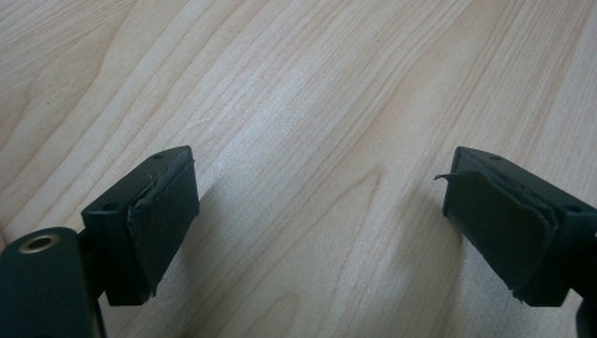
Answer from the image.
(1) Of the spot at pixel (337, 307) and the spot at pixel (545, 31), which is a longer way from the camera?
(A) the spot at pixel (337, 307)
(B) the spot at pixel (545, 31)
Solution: B
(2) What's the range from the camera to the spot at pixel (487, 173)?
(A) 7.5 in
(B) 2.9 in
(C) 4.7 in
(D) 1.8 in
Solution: B
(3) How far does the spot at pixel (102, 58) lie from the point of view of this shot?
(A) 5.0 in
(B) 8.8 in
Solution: A
